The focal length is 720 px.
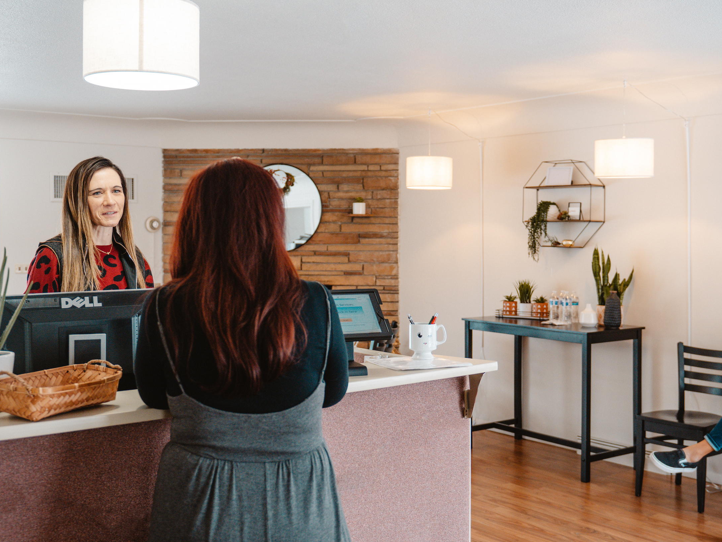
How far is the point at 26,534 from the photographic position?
5.43ft

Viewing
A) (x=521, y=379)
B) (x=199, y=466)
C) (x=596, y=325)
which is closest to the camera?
(x=199, y=466)

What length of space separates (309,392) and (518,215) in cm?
389

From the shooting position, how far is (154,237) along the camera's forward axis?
5.97 m

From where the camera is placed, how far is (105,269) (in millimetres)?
2512

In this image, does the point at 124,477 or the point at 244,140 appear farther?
the point at 244,140

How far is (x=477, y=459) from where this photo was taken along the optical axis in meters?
4.61

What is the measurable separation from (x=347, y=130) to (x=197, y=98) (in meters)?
1.43

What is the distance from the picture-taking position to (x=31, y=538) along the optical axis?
167cm

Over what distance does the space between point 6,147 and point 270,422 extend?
478 cm

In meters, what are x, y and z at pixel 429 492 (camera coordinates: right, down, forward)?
(0.24, 0.77, 2.51)

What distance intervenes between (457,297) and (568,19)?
283 centimetres

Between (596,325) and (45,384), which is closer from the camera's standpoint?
(45,384)

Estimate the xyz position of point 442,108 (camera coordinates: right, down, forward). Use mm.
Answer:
(590, -1184, 5237)

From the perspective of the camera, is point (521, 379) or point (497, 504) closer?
point (497, 504)

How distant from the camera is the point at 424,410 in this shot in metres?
2.48

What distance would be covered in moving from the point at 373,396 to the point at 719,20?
226 centimetres

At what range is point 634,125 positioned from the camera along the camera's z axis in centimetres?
454

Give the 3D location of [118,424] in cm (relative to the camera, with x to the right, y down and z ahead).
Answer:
(-60, 38, 176)

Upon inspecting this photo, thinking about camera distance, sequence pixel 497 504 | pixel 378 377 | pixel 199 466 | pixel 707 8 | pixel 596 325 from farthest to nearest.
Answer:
pixel 596 325 > pixel 497 504 > pixel 707 8 > pixel 378 377 > pixel 199 466

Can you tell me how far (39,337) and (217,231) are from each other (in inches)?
28.7

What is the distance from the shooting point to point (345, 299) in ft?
7.30

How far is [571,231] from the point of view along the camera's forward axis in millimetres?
4912
